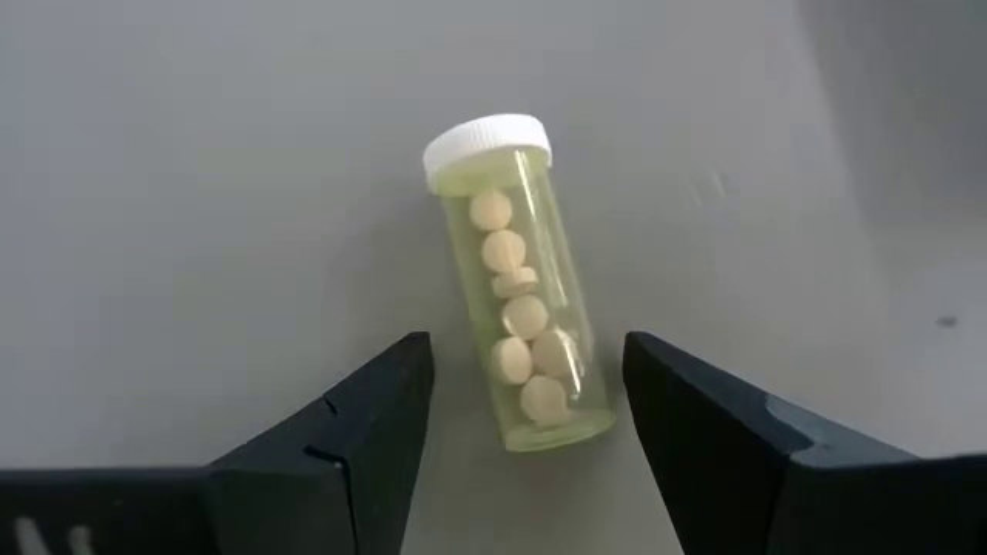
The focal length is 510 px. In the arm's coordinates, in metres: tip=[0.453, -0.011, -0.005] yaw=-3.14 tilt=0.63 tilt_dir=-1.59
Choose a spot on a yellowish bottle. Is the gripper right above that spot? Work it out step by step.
Yellowish bottle: pixel (517, 322)
Going straight down, the gripper lands at: (538, 360)
Gap right in the image ~ -0.005 m
Gap up in the image ~ 0.006 m
Image right, in the arm's axes = (cos(yaw), sin(yaw)) = (cos(-3.14), sin(-3.14)) = (-1.000, -0.002)
Image up, in the arm's axes = (-sin(yaw), cos(yaw)) = (0.002, -1.000)
Move = gap right * image right + gap up * image up = -0.005 * (-1.000, -0.002) + 0.006 * (0.002, -1.000) = (0.005, -0.006) m
Goal = tip + move = (0.453, -0.011) + (0.005, -0.006) = (0.458, -0.017) m
Distance to move = sqrt(0.005**2 + (-0.006)**2) = 0.008 m
Lined up (within 0.02 m)? 0.008 < 0.02, so yes
